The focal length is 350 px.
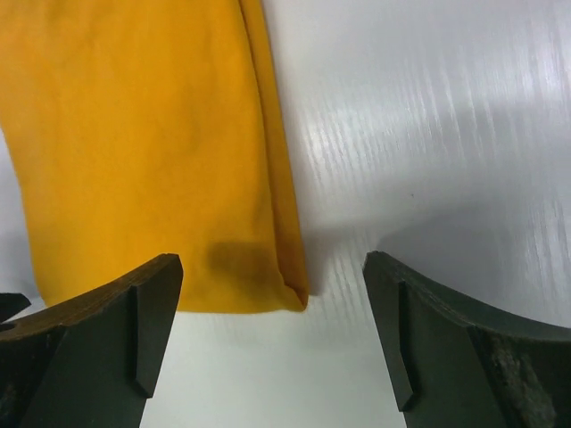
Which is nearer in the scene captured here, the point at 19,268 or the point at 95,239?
the point at 95,239

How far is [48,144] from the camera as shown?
25.4 cm

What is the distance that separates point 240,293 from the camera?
0.604ft

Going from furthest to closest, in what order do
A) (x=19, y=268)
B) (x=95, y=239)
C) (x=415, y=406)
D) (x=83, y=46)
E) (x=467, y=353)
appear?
(x=19, y=268), (x=95, y=239), (x=83, y=46), (x=415, y=406), (x=467, y=353)

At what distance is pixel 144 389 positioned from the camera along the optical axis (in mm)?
111

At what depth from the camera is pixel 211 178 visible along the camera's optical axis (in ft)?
0.599

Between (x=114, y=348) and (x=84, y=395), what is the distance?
0.048 feet

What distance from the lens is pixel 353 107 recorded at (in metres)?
0.146

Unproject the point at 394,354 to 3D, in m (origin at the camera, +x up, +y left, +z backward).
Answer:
(-0.046, -0.036, -0.117)

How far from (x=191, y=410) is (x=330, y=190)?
185 millimetres

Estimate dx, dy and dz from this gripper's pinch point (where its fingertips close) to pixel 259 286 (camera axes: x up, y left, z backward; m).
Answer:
(-0.016, 0.008, -0.028)

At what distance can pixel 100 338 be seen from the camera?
85 millimetres

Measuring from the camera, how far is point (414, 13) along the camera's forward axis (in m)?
0.129

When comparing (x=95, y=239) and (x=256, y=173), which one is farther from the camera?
(x=95, y=239)

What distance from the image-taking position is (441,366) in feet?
0.268

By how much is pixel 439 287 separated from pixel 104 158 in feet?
0.688

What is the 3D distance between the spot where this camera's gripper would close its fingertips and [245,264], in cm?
3.3

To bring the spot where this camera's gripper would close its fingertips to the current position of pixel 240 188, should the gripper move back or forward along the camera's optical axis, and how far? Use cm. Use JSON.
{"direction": "forward", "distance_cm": 2.4}

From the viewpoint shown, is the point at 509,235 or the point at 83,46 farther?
the point at 83,46

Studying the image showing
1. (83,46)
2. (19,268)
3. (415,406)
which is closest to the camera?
(415,406)

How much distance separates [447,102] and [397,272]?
66 mm

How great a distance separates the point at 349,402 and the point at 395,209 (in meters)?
0.101

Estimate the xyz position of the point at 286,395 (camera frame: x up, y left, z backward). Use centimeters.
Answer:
(-9.9, 0.1, -19.3)

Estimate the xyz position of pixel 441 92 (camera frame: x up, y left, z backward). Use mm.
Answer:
(46, -57, -129)

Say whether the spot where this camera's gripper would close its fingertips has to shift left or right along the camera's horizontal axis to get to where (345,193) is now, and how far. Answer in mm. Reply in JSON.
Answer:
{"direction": "right", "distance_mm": 31}

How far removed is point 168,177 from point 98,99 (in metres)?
0.073

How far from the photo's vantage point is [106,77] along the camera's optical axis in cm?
20.8
